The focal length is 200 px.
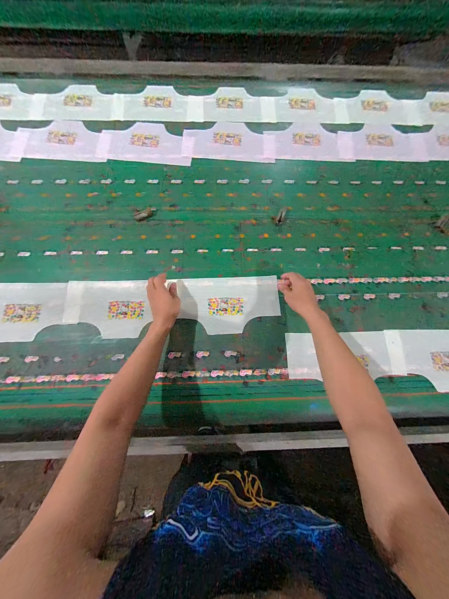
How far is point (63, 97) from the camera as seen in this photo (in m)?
0.729

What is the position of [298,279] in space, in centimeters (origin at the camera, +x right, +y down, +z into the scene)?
(19.0, -5.1, 52.8)

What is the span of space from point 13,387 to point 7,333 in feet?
0.470

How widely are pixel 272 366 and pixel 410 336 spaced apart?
39.5 cm

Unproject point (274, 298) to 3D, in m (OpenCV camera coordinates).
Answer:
(0.145, -0.004, 0.589)

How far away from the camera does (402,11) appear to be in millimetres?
955

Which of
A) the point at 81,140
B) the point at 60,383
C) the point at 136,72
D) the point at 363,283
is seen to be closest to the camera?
the point at 60,383

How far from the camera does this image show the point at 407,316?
59.2 cm

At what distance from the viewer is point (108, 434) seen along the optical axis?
32.8cm

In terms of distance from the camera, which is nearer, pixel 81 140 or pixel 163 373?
pixel 163 373

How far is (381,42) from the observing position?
1016 millimetres

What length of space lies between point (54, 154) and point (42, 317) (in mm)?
536

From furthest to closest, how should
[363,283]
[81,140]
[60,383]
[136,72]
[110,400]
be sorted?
[136,72], [81,140], [363,283], [60,383], [110,400]

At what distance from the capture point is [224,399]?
0.543 meters

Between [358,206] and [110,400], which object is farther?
[358,206]

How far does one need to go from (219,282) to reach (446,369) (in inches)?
26.13

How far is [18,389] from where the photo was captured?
0.526 m

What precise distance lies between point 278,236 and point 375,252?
30.5 cm

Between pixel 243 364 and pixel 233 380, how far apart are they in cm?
5.0

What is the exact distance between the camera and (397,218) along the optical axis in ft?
2.153

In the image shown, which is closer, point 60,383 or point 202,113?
point 60,383

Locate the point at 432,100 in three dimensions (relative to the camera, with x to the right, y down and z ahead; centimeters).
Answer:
(75.2, -72.0, 73.9)

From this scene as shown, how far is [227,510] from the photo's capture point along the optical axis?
287 mm
